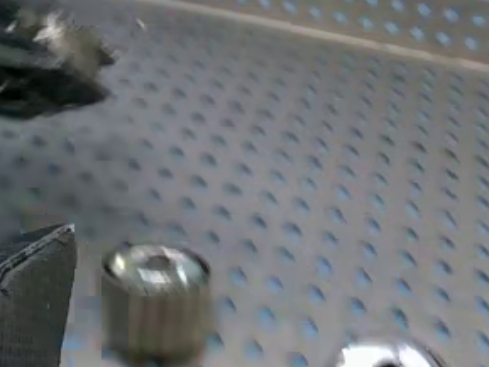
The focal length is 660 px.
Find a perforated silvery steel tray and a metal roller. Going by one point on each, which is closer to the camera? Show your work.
Perforated silvery steel tray: at (359, 141), depth: about 29.9 cm
Metal roller: at (156, 284), depth: about 20.1 cm
Comparison: 20.1 < 29.9
Closer: metal roller
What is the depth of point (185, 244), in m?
0.245
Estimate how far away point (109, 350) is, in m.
0.208
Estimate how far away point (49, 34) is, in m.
0.194
